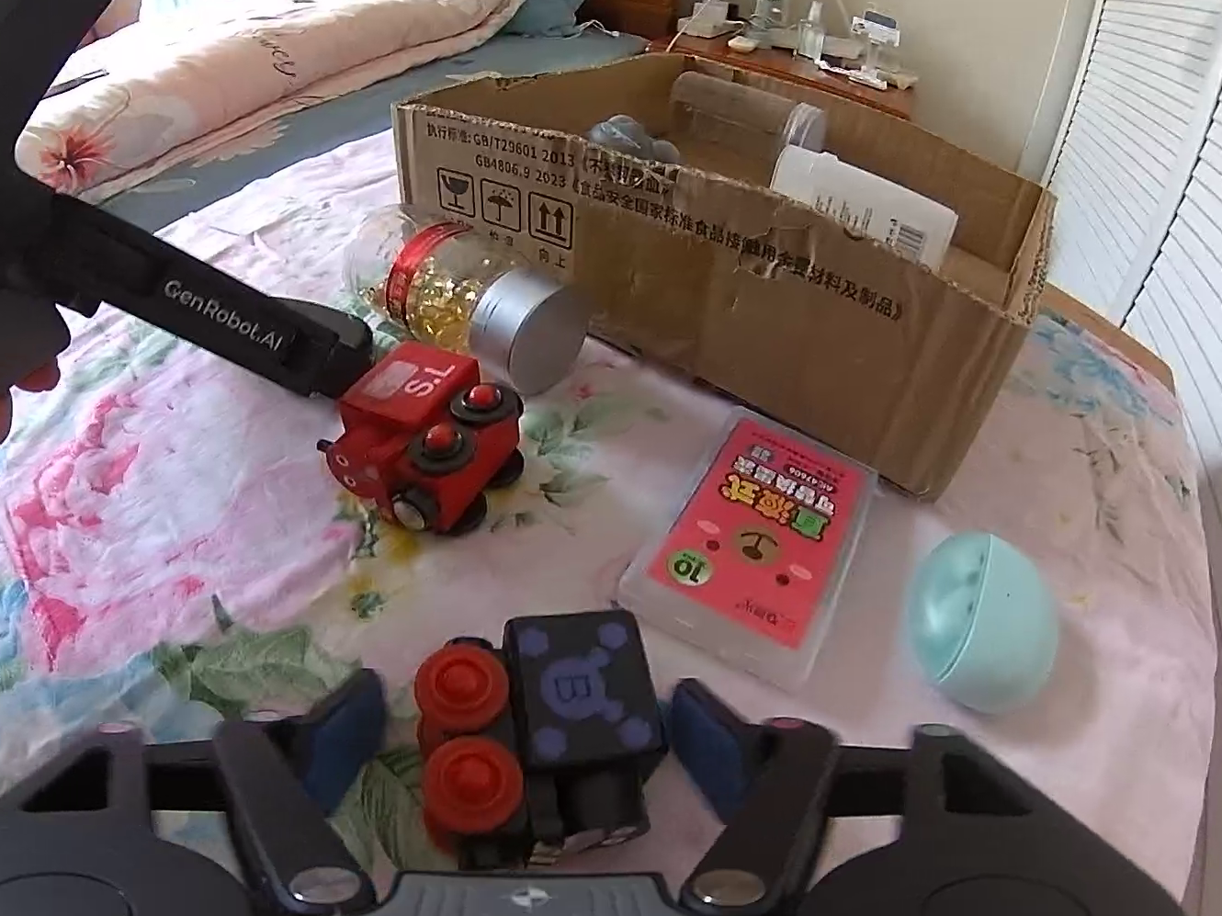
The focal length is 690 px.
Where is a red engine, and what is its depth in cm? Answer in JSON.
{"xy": [432, 435], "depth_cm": 17.9}
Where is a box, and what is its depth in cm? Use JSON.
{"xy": [707, 274], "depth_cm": 20.6}
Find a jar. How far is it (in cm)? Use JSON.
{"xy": [432, 274], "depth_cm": 22.2}
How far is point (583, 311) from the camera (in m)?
0.22
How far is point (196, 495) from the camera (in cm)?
20.5
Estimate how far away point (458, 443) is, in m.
0.18
